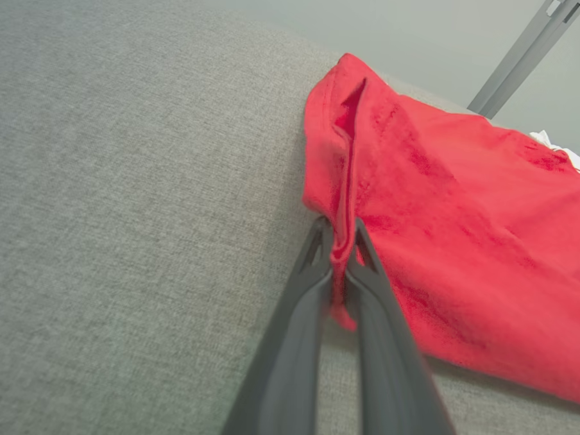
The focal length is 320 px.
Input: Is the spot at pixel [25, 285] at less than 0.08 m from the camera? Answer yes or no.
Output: no
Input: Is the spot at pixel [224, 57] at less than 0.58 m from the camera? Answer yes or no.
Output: yes
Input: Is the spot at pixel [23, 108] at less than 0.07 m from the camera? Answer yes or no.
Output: no
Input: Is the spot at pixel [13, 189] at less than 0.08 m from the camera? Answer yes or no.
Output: no
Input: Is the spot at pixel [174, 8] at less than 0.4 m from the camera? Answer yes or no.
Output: yes
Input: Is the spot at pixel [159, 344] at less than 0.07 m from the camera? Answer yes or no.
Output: no
